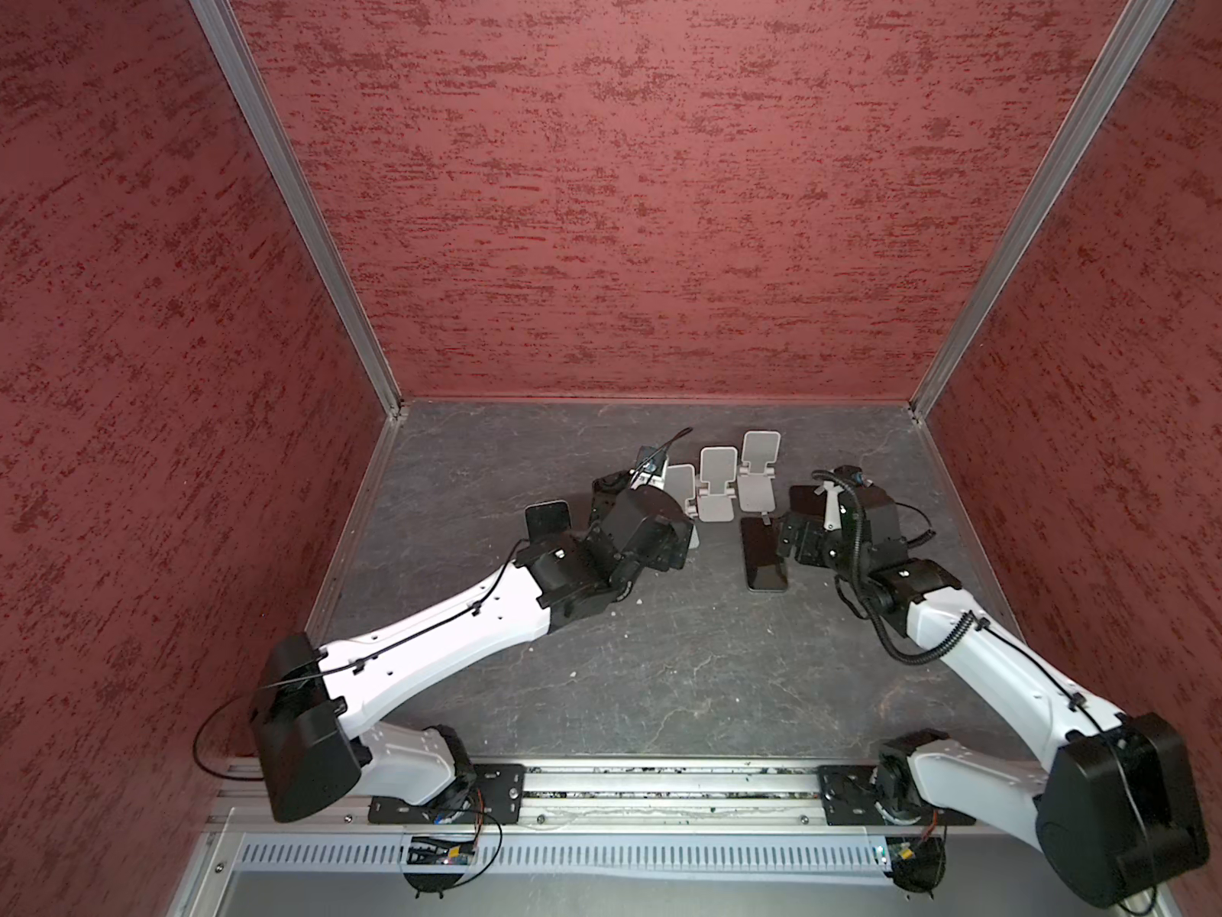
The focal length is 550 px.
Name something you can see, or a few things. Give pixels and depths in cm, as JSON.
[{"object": "white slotted cable duct", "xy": [331, 855], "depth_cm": 71.6}]
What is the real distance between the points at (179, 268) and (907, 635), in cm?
95.9
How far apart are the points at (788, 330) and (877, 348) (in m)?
0.202
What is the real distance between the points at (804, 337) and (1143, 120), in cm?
54.8
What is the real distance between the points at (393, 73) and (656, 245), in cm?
45.3
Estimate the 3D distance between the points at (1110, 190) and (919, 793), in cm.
85.3
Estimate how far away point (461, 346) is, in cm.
114.9
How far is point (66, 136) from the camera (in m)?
0.545
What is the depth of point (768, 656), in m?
0.882
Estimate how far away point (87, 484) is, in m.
0.570
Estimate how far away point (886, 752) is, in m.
0.688
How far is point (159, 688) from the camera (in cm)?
65.7
